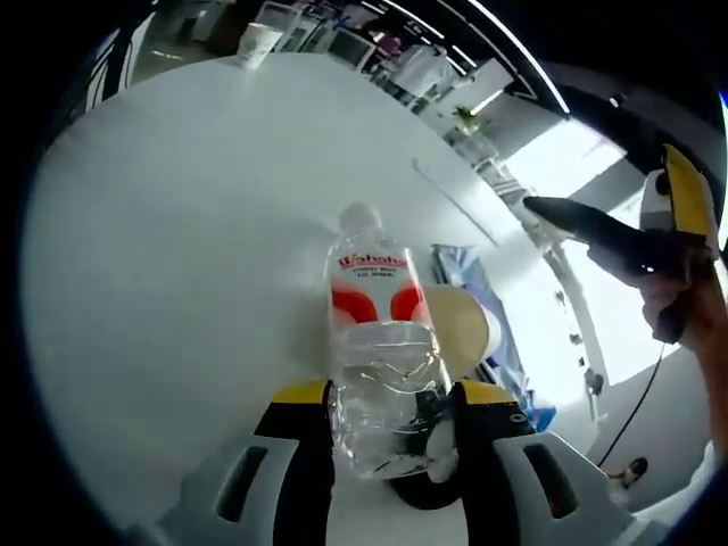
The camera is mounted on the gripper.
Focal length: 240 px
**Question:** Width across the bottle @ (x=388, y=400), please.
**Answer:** roughly 5 cm

